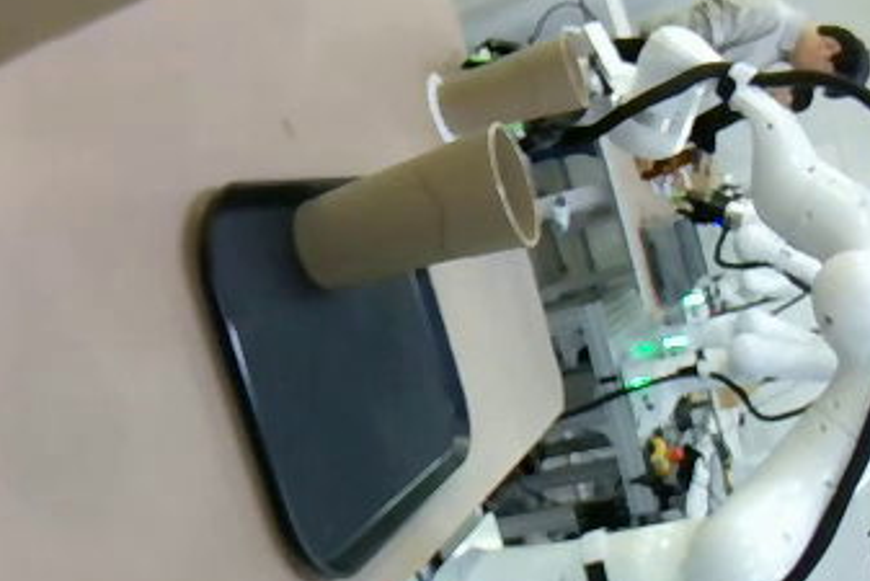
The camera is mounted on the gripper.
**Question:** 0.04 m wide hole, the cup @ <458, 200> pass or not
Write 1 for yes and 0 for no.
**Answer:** 0

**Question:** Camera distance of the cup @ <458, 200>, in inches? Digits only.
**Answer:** 23.4

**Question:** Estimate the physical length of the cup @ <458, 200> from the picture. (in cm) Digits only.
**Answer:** 17.0

